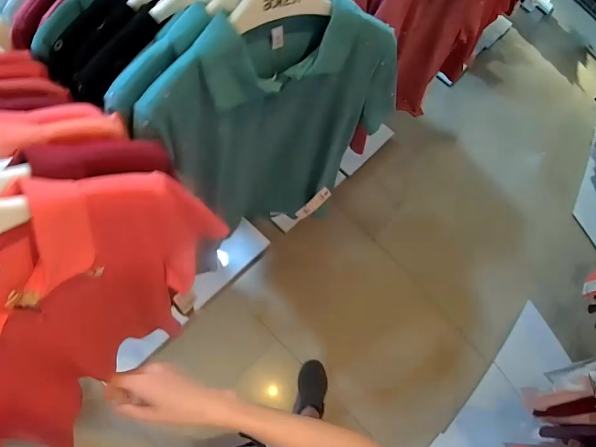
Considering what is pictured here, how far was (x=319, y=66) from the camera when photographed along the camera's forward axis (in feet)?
1.67

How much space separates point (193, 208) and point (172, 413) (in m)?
0.24

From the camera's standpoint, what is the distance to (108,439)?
111.2 centimetres

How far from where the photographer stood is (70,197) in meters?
0.29

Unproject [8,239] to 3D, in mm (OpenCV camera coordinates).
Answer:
(-248, 6, 280)

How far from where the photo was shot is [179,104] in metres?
0.41

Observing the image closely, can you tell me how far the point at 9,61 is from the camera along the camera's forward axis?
1.271 feet

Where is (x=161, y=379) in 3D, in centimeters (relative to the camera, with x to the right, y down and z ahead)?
(-15.2, 17.8, 41.0)

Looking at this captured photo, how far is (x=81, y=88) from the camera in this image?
0.40 m

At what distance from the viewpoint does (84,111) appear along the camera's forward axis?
0.37 m

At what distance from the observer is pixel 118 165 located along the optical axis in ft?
1.14

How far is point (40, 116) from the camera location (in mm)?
335

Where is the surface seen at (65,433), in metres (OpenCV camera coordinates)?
(-0.435, 0.405, 0.595)

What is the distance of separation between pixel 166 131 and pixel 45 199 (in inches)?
7.29
